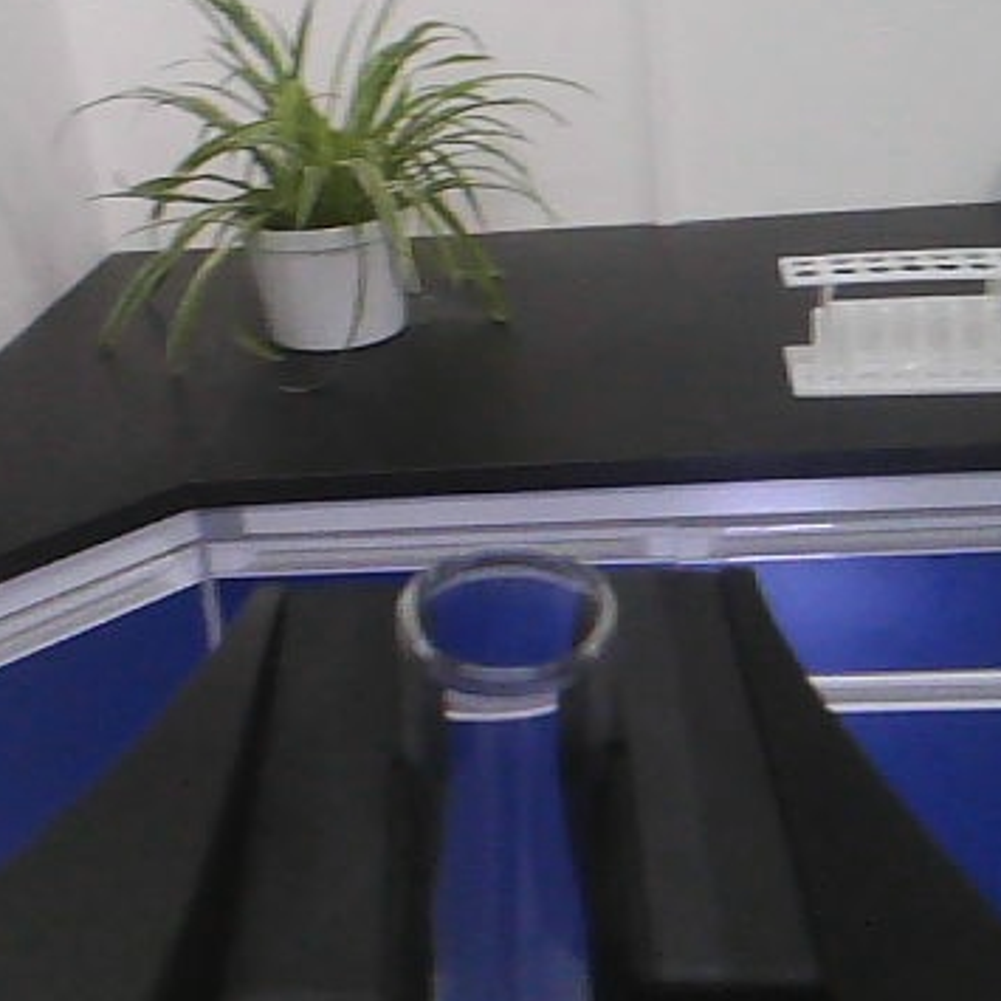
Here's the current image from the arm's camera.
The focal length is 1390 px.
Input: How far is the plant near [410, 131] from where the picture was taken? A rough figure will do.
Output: 1.4 m
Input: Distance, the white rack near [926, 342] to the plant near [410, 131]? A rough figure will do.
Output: 0.5 m
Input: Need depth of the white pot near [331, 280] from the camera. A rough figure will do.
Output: 1.3 m
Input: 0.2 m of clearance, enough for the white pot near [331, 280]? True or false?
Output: True
